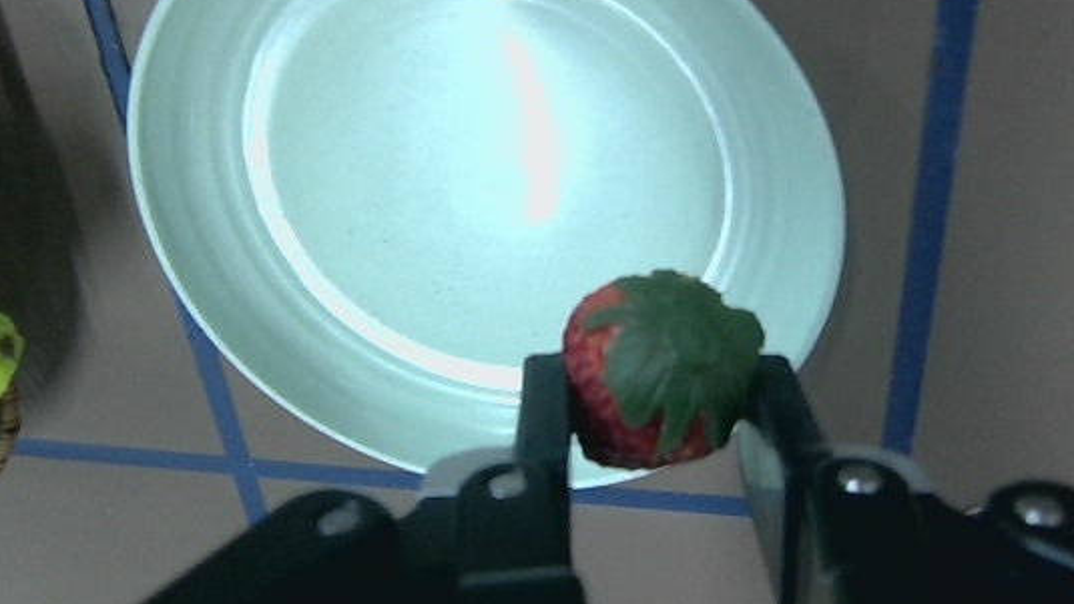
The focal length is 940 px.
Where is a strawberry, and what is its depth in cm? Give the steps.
Location: (659, 358)
Edge pixels: (569, 381), (758, 355)
Size in pixels = √((758 - 569)² + (381 - 355)²) = 191 px
Actual size ≈ 2.8 cm
Distance = focal length · actual size / size in pixels = 940 · 2.8 / 191 = 13.8 cm
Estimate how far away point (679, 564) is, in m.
0.350
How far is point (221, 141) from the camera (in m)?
0.271
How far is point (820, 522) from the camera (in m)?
0.105
